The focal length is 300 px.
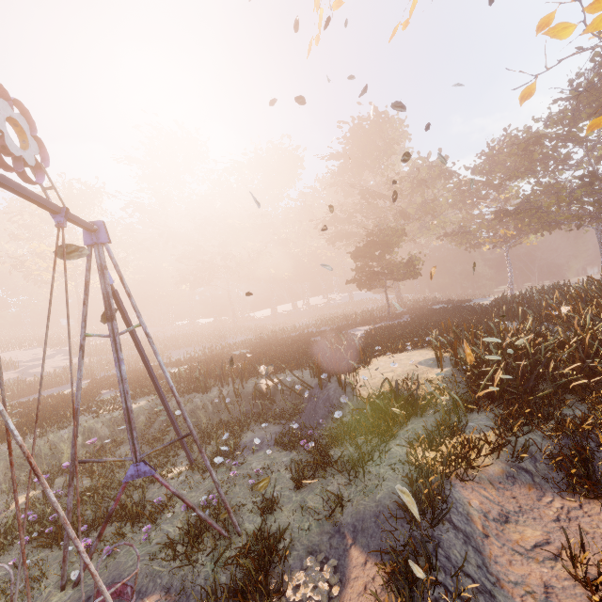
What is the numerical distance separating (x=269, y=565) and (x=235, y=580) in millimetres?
552

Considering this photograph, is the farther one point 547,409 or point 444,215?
point 444,215

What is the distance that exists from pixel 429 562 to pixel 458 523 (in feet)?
3.38

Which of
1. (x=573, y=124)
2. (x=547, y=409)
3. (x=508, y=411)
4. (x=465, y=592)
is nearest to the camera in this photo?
(x=465, y=592)

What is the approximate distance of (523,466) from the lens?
5.89m

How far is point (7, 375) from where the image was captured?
3256 centimetres

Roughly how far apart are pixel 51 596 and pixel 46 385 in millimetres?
30241

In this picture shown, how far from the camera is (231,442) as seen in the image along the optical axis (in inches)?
370

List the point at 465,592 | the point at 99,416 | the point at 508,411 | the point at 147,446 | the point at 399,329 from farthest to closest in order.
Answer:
the point at 399,329
the point at 99,416
the point at 147,446
the point at 508,411
the point at 465,592

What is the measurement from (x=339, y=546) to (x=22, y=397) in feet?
104

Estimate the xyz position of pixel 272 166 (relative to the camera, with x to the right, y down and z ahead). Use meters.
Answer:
(-5.37, -25.25, 56.31)

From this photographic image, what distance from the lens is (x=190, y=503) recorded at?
5523 mm

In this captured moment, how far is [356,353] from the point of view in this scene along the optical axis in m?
13.9

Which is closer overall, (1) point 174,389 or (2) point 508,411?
(1) point 174,389

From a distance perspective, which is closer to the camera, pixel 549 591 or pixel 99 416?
pixel 549 591

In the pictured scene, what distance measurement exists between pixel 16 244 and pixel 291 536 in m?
108

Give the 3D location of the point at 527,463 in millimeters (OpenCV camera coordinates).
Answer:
(4457, 3196, 5930)

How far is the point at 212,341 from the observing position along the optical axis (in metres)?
42.7

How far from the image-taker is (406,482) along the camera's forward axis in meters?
5.72

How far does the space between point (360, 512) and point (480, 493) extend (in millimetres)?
2148

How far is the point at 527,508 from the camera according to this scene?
5.22 meters

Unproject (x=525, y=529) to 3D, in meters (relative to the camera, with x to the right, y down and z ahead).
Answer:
(3.60, 3.66, 4.83)

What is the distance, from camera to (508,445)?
6.33 metres
